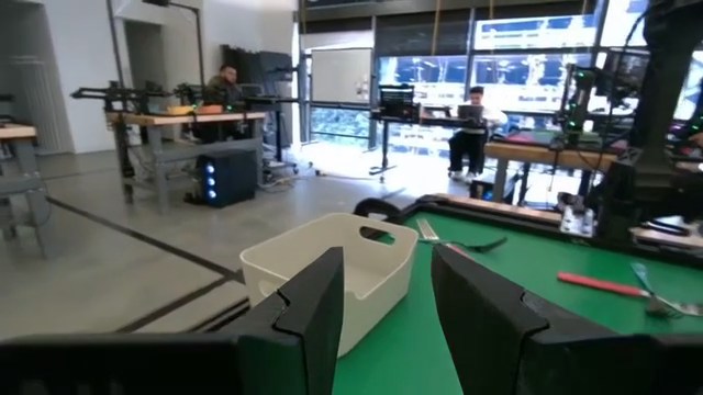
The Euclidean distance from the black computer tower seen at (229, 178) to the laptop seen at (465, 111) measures 278.3cm.
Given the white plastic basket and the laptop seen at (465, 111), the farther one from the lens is the laptop.
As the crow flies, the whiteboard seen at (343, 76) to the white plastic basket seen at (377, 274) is 509.8cm.
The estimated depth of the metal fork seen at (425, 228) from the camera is 67.7cm.
